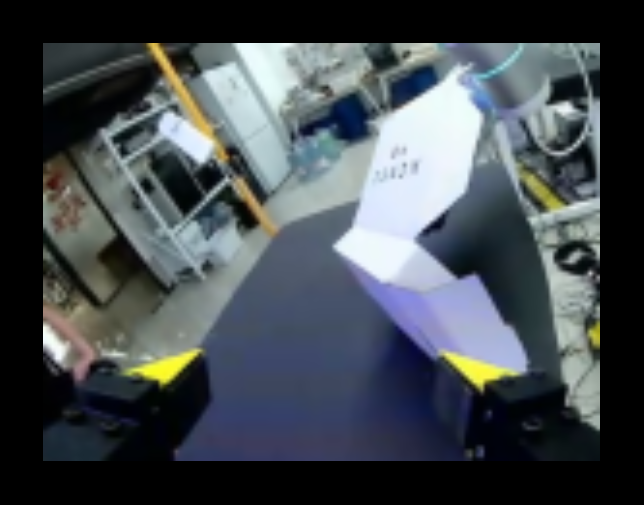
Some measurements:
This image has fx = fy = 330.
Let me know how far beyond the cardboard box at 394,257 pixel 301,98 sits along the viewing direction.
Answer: Roughly 13.9 feet
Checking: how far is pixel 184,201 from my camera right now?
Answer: Roughly 10.5 feet
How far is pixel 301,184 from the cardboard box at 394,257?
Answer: Roughly 13.1 feet
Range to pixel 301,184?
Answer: Roughly 13.5 feet
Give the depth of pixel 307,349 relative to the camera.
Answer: Roughly 1.7 feet
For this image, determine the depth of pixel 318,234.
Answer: Roughly 2.8 feet
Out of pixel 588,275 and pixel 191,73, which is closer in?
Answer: Pixel 588,275
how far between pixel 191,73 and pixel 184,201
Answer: Roughly 8.4 feet
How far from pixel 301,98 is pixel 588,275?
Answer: Roughly 14.5 feet
